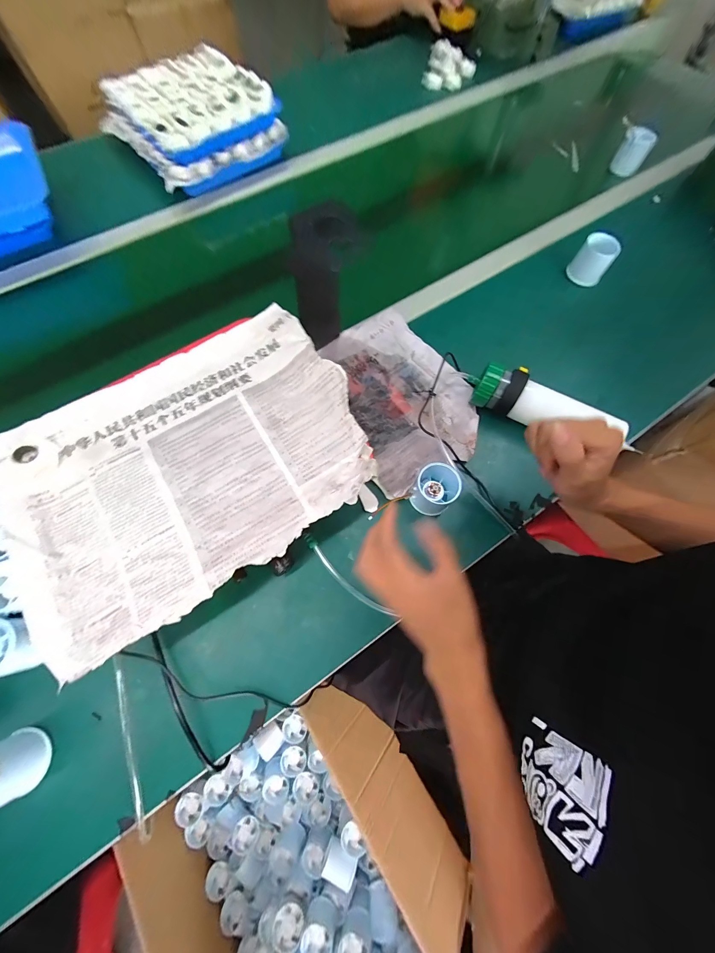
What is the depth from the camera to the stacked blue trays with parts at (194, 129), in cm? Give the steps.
Edges: (105, 134), (261, 78)
Actual size parallel to the image plane ≈ 34.0 cm
Size in the image = √((261 − 105)² + (134 − 78)²) = 166 px
Focal length ≈ 320 px
Depth = focal length × actual size ÷ size in the image = 320 × 34.0 ÷ 166 = 65.5 cm
